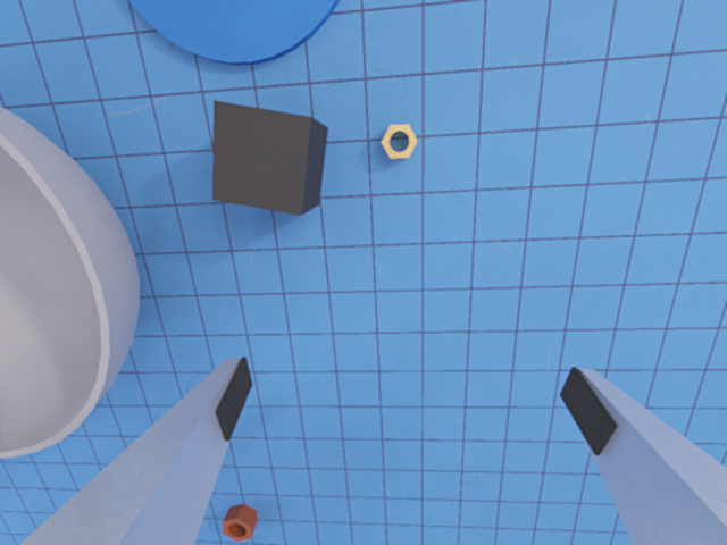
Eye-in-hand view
the surface at (560,21) z distance from camera (m): 0.12
the surface at (595,19) range from camera (m): 0.12
camera proximity the surface at (566,157) vs the block @ (267,158): block @ (267,158)
the nut @ (407,133) depth estimate (m): 0.13
the nut @ (407,133)–the block @ (267,158) distance (m): 0.06
